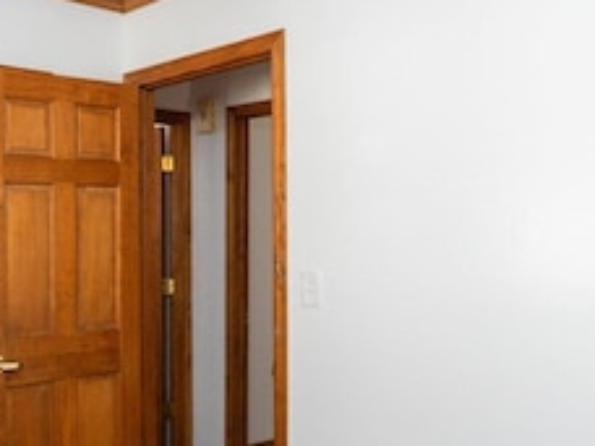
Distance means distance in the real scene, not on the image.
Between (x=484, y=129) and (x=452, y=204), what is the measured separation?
0.76 feet

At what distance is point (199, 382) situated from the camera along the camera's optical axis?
477 centimetres

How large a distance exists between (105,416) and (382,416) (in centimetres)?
123

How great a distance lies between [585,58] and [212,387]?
304cm

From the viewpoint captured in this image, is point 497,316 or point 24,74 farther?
point 24,74

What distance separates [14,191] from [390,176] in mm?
1370

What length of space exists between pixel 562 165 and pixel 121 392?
76.1 inches

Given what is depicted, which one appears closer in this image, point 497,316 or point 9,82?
point 497,316

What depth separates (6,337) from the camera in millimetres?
2859

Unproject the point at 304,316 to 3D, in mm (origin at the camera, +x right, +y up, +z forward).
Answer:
(4, -332, 2879)

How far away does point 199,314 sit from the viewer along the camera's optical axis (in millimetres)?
4721

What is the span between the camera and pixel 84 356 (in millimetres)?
3165

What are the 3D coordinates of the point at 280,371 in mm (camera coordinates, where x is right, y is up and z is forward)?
(-77, -539, 2935)

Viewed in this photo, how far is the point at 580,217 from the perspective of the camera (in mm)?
2321

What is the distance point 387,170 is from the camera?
269 cm

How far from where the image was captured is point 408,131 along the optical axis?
2647 millimetres

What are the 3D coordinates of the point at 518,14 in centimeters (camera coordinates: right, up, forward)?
(57, 57, 244)

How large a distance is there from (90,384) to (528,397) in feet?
5.50

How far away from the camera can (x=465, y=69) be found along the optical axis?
2534 mm

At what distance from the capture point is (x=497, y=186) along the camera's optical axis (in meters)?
2.47
